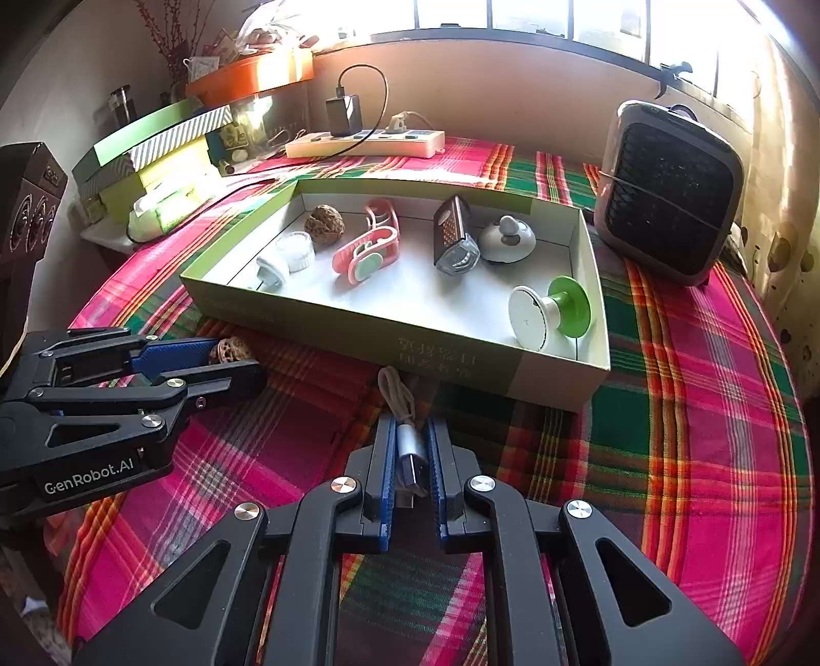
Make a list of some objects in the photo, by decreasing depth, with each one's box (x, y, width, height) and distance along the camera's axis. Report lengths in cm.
1. black power adapter: [326, 85, 37, 52]; 36.9 cm
2. white power strip: [285, 130, 160, 28]; 35.3 cm
3. white plastic cap: [275, 232, 40, 41]; 19.9 cm
4. pink clip: [332, 199, 67, 86]; 19.0 cm
5. white round knob: [478, 215, 58, 48]; 18.8 cm
6. shallow cardboard box: [181, 179, 429, 232]; 17.4 cm
7. green and white spool: [508, 276, 83, 75]; 14.1 cm

